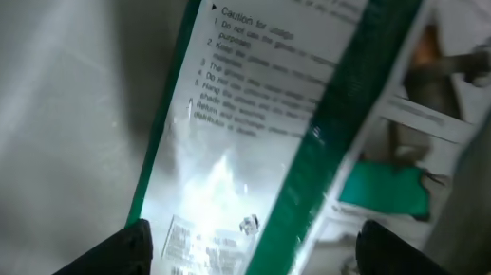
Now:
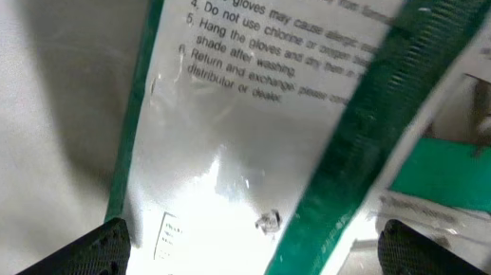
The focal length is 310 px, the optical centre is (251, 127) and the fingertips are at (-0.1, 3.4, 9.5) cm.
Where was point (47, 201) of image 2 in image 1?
[79, 219]
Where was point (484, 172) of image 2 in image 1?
[404, 185]
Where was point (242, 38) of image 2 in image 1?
[230, 95]
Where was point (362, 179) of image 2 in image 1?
[318, 192]
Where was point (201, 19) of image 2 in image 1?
[204, 83]
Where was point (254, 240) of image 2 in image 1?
[240, 241]
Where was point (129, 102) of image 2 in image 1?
[151, 138]
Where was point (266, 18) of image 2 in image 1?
[245, 83]
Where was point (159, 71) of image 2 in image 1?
[174, 115]
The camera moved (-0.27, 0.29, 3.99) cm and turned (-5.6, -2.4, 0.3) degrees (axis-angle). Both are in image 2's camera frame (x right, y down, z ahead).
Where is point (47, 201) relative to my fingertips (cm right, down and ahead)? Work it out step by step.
Same point in image 1: (79, 219)
Lens distortion: small
With the camera's turn undone = (79, 219) rotated by (5.6, 2.4, -0.3) degrees = (100, 186)
Disparity in x = 100 − 47 = 53 px
Pixels from centre = 100 − 251 = -151 px
Depth = (focal length × move right − pixels from centre × move ahead) / disparity = (310 × (-0.27) − (-151) × 3.99) / 53 = (-83.7 − (-602.49)) / 53 = 518.79 / 53 = 9.8 cm
Right of the camera ≈ -6.6 cm
Down from the camera ≈ 2.4 cm
From the fingertips = (right, down, depth) − fingertips = (-6.6, 2.4, 9.8) − (-0.1, 3.4, 9.5) = (-6.5, -1.0, 0.3) cm
Between the fingers? no
